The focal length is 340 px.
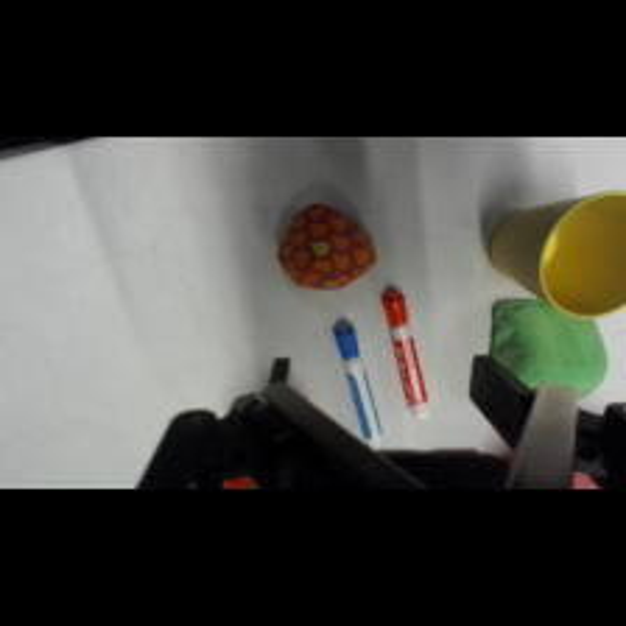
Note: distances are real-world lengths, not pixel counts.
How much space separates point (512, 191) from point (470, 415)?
0.20m

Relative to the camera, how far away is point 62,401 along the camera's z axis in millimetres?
308

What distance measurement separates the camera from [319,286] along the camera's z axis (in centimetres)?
24.0

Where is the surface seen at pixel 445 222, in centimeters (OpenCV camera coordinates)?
(10.8, -7.9, 27.9)

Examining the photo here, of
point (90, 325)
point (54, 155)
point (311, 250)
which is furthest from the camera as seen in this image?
point (90, 325)

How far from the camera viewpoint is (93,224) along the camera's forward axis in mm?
269

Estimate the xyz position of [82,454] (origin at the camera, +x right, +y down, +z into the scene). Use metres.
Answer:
(-0.221, 0.131, 0.323)

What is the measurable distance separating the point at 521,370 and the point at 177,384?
0.968 feet

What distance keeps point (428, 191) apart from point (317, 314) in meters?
0.14

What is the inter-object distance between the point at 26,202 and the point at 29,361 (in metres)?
0.14

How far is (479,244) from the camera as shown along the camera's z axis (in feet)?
0.93

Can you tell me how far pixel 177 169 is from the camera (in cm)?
26.0

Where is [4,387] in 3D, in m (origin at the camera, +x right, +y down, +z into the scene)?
(-0.277, 0.063, 0.302)

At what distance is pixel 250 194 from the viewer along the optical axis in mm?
267

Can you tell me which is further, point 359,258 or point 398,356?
point 398,356

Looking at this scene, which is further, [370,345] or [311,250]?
[370,345]

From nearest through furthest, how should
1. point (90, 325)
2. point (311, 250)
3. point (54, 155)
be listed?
point (311, 250) → point (54, 155) → point (90, 325)

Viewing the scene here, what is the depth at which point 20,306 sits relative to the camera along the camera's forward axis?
0.928 feet

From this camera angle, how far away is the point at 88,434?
12.50 inches

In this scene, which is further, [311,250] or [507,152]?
[507,152]

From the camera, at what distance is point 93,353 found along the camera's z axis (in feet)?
0.97

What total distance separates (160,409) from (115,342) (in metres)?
0.07

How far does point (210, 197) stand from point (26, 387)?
0.24 m
